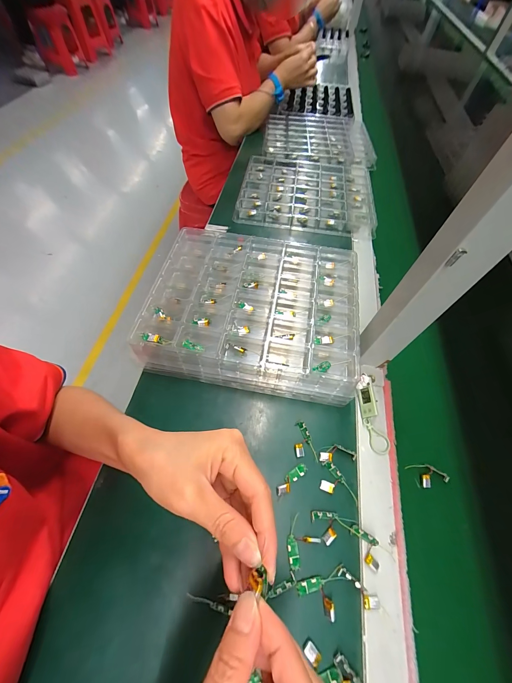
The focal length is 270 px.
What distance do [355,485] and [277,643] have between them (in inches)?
8.11

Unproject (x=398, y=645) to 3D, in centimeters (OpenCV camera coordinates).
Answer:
(13.3, 28.3, 25.0)

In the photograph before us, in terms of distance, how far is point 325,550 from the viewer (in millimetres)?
281

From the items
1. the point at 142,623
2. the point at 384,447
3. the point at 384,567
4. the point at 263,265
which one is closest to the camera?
the point at 142,623

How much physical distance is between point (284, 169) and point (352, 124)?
32.9 centimetres

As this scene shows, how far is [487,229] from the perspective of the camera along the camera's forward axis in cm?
20.1

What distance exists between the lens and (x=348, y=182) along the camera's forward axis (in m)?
0.626

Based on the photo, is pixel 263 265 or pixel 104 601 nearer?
pixel 104 601

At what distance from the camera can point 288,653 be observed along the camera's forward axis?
0.137 metres

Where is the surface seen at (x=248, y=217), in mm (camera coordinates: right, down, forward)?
(-16, -262, 563)

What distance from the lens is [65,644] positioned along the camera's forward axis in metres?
0.238

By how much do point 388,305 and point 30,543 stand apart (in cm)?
45.0

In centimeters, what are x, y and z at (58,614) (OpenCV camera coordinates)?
(-18.5, 25.5, 25.0)

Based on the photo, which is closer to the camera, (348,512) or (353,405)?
(348,512)

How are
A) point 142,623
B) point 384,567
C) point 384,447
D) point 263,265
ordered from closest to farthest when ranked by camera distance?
point 142,623 < point 384,567 < point 384,447 < point 263,265

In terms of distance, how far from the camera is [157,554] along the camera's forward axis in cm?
28.1

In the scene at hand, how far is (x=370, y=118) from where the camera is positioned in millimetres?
796

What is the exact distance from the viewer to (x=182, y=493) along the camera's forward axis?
0.173 metres

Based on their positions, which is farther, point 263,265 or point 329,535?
point 263,265

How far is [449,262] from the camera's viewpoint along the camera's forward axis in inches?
9.04

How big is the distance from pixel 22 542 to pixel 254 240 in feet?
1.503

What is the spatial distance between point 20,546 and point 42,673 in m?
0.103

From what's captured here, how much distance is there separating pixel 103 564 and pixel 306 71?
3.745 ft
